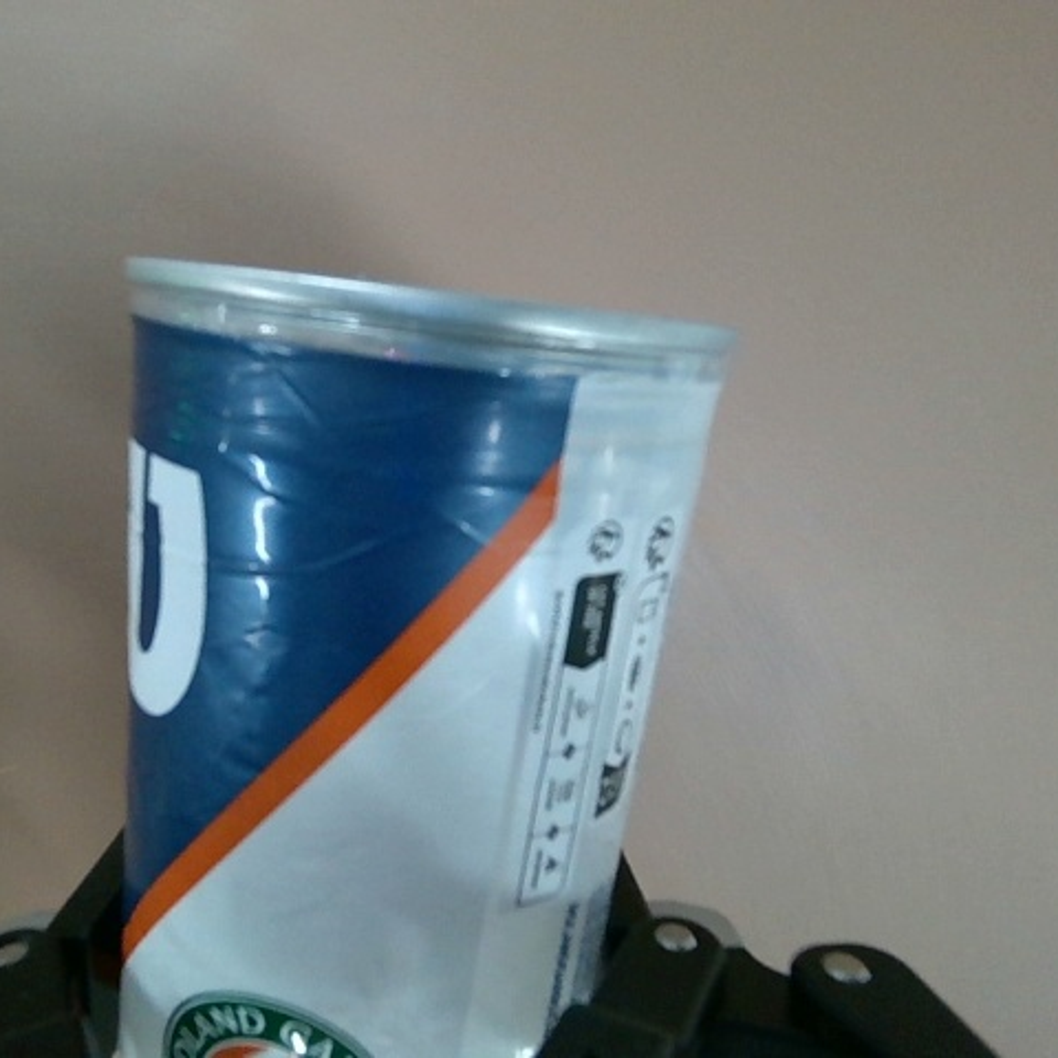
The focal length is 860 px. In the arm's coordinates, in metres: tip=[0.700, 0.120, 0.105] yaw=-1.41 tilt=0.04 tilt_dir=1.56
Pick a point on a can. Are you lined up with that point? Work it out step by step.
Can: pixel (397, 684)
Going straight down, the gripper lands at: (398, 688)
Gap right in the picture ~ 0.010 m
Gap up in the picture ~ 0.050 m
Picture right, in the arm's axes = (cos(yaw), sin(yaw)) = (cos(-1.41), sin(-1.41)) = (0.160, -0.987)
Picture up, in the arm's axes = (-sin(yaw), cos(yaw)) = (0.987, 0.160)
Move = gap right * picture right + gap up * picture up = 0.010 * (0.160, -0.987) + 0.050 * (0.987, 0.160) = (0.051, -0.002) m
Goal = tip + move = (0.700, 0.120) + (0.051, -0.002) = (0.751, 0.118) m
Length of the move = sqrt(0.051**2 + (-0.002)**2) = 0.051 m
Lined up (within 0.02 m)? 0.051 >= 0.02, so no
